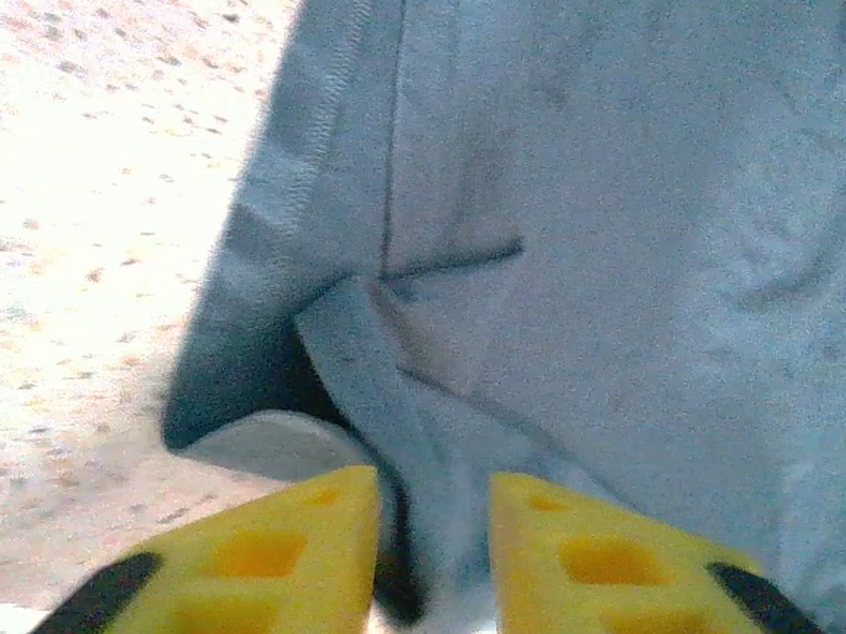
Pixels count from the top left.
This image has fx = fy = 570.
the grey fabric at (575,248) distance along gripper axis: 170 millimetres
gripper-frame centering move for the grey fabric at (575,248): 64 millimetres to the right and 26 millimetres down
